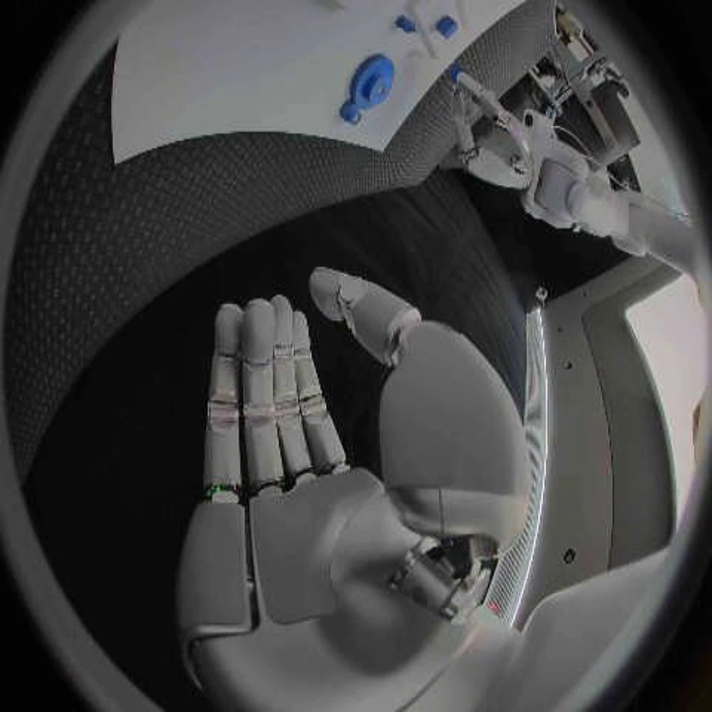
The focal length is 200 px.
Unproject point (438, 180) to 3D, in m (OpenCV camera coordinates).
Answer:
(0.849, -1.357, 1.551)

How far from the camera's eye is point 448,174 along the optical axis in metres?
1.712

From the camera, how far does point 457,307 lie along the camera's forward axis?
1.281 m

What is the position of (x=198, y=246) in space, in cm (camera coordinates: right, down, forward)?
(-17.7, -10.1, 18.0)

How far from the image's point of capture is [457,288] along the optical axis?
1322mm

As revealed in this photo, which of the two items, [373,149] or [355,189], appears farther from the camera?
[355,189]

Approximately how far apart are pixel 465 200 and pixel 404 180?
194.7 cm

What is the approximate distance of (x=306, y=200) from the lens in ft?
0.938

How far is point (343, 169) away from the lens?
0.926 ft

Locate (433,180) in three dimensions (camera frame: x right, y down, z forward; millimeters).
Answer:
(774, -1303, 1500)

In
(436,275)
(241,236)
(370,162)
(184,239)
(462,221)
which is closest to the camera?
(184,239)

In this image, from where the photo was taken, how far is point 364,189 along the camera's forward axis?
0.396 meters

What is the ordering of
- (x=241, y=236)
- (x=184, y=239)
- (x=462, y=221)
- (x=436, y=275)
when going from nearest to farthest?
(x=184, y=239) < (x=241, y=236) < (x=436, y=275) < (x=462, y=221)

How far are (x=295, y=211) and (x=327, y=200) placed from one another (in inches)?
2.99

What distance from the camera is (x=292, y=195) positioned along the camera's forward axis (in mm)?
251

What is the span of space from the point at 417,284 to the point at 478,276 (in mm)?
956

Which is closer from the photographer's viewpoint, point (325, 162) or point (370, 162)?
point (325, 162)

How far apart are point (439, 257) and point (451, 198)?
0.866 meters

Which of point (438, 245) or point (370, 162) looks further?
point (438, 245)

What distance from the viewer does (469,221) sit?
5.628 ft

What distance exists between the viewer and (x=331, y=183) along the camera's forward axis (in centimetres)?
29.5

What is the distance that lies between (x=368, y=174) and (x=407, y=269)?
30.17 inches

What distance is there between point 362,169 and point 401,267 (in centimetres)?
76.2
